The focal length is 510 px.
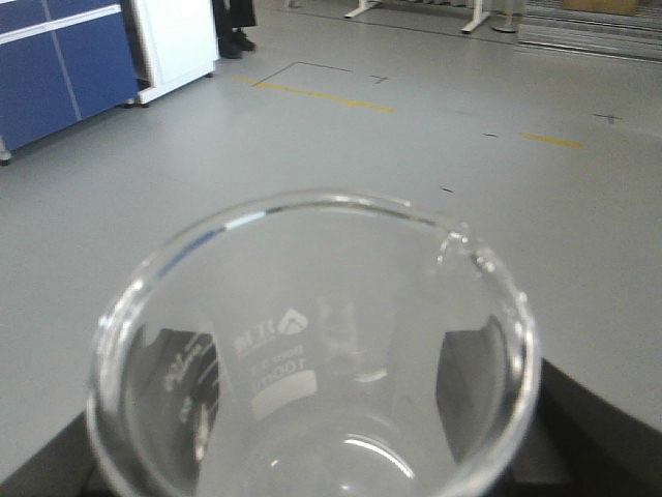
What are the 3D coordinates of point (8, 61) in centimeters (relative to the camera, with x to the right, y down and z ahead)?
(-135.0, -71.8, 215.9)

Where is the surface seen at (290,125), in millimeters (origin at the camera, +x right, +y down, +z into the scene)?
(-215, -564, 2698)

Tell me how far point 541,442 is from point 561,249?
192.3 cm

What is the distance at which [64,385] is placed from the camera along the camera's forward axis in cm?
136.3

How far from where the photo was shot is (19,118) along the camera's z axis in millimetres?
2277

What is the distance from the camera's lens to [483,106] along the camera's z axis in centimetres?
292.4

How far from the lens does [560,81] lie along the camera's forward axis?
3267 mm

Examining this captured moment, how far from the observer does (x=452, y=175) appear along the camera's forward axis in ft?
7.452

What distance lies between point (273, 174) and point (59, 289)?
97.3 cm

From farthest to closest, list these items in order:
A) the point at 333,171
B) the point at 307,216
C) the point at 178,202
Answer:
1. the point at 333,171
2. the point at 178,202
3. the point at 307,216

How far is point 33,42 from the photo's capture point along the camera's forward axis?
2.229m

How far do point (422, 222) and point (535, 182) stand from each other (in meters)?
2.282

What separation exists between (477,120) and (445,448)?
282.8 cm

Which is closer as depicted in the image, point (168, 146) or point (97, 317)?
point (97, 317)

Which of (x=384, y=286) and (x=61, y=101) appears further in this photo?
(x=61, y=101)

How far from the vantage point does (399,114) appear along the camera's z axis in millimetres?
2818

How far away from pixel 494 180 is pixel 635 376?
1051 mm

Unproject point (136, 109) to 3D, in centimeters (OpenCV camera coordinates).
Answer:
(-108.5, -68.8, 286.5)

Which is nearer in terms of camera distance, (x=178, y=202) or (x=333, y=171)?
(x=178, y=202)

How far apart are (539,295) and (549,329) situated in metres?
0.148

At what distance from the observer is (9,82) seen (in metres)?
2.193

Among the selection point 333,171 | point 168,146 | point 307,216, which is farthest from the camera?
point 168,146

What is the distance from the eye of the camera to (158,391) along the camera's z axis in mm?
111
